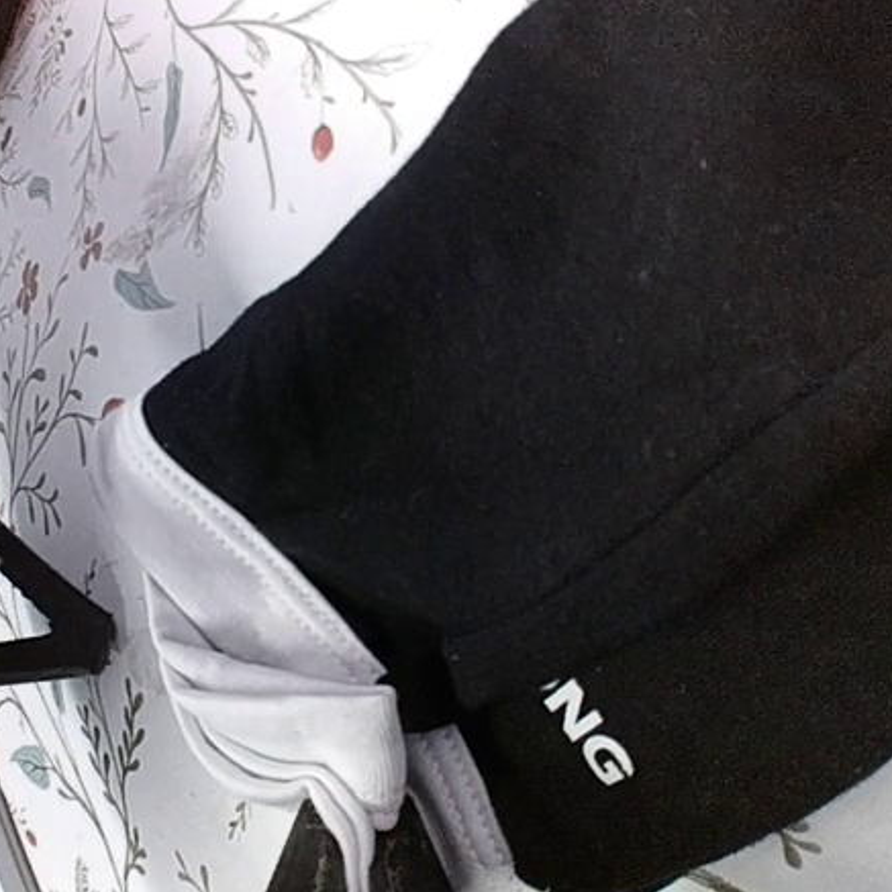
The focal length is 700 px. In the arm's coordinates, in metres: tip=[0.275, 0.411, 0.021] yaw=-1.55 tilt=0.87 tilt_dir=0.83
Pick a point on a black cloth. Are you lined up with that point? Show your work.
Black cloth: at (621, 413)
Going straight down, the gripper lands at: (363, 818)
Error right in the image: about 0.041 m
Error up in the image: about 0.054 m
Image right, in the arm's axes = (cos(yaw), sin(yaw)) = (cos(-1.55), sin(-1.55)) = (0.021, -1.000)
Image up, in the arm's axes = (-sin(yaw), cos(yaw)) = (1.000, 0.021)
Move = error right * image right + error up * image up = 0.041 * (0.021, -1.000) + 0.054 * (1.000, 0.021) = (0.055, -0.040) m
New position = tip + move = (0.275, 0.411) + (0.055, -0.040) = (0.330, 0.371) m
Distance to move = sqrt(0.055^2 + (-0.040)^2) = 0.068 m
Lined up (within 0.02 m)? 0.068 >= 0.02, so no
